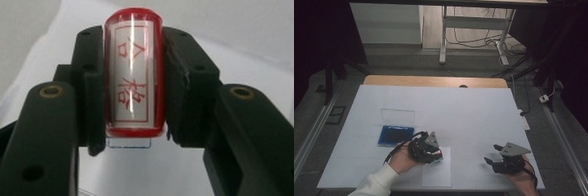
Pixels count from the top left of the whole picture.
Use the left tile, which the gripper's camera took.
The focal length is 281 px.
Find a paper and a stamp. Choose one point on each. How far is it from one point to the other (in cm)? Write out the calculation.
Paper: at (172, 179), depth ≈ 15.0 cm
Stamp: at (133, 76), depth ≈ 10.3 cm
Difference across the image ≈ 6.0 cm
Depth difference = 15.0 - 10.3 = 4.7 cm
Distance = sqrt(difference across the image^2 + depth difference^2) = sqrt(6.0^2 + 4.7^2) = 7.6 cm
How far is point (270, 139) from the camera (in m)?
0.062
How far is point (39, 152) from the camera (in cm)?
5.9
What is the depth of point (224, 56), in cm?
16.9
